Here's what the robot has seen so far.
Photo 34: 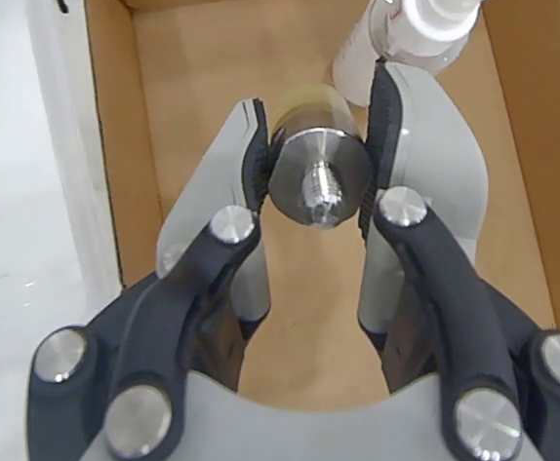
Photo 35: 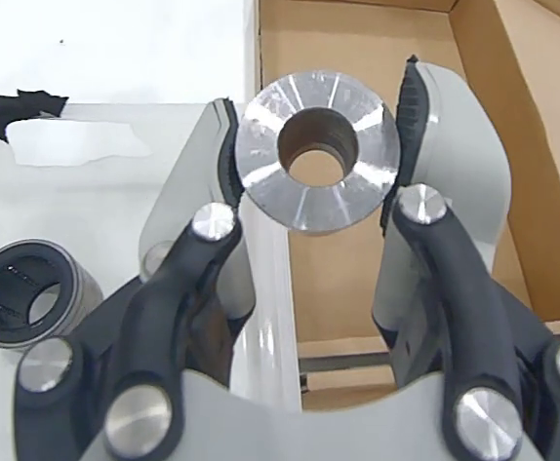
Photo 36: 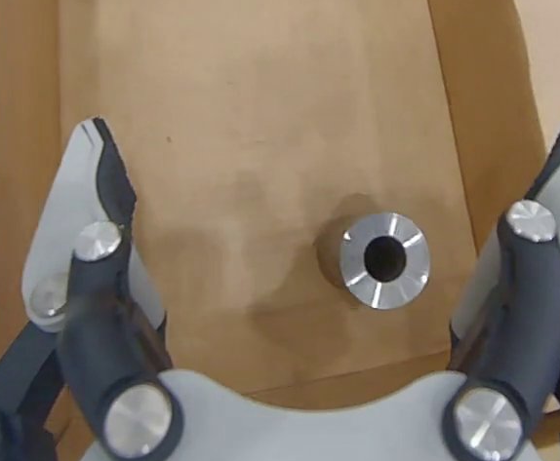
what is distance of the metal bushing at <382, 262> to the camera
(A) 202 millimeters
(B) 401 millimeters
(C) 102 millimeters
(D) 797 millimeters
(A) 202 millimeters
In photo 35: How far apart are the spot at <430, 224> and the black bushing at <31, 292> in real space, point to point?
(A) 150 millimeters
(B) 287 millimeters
(B) 287 millimeters
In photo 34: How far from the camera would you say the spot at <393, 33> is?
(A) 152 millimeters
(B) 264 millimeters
(A) 152 millimeters
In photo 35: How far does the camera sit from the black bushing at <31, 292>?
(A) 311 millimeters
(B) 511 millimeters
(A) 311 millimeters
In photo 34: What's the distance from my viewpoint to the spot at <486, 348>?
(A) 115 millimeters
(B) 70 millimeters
(B) 70 millimeters
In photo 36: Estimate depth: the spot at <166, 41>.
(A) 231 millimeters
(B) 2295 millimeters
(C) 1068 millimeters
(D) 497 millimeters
(A) 231 millimeters
